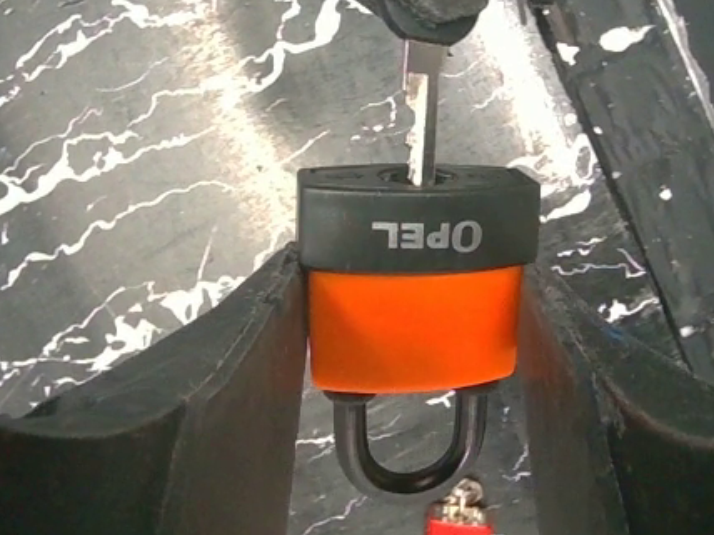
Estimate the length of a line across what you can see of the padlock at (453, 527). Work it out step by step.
Real size ≈ 3.3 cm
Endpoints: (428, 526), (491, 530)
Size in the image = sqrt((491 - 428)^2 + (530 - 526)^2) = 63 px
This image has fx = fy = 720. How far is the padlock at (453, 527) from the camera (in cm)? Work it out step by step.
Distance from the camera = focal length * real size / size in the image = 720 * 3.3 / 63 = 37.7 cm
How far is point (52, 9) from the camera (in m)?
0.394
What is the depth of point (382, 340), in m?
0.134
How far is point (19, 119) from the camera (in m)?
0.393
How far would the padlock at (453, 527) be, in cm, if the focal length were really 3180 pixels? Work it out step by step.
Distance from the camera = focal length * real size / size in the image = 3180 * 3.3 / 63 = 166.6 cm
